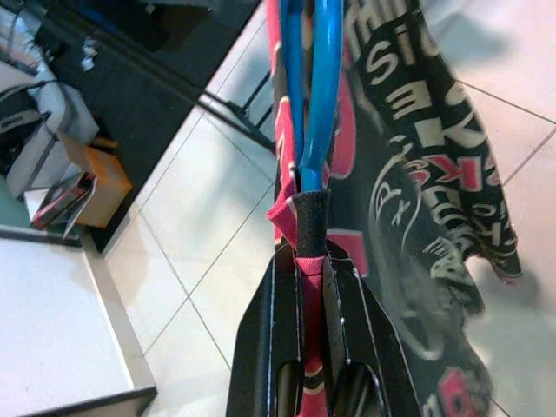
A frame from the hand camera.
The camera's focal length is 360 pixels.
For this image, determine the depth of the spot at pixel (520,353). roughly 70.7 cm
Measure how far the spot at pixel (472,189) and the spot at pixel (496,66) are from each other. roughly 75.7 cm
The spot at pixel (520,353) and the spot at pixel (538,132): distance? roughly 48.7 cm
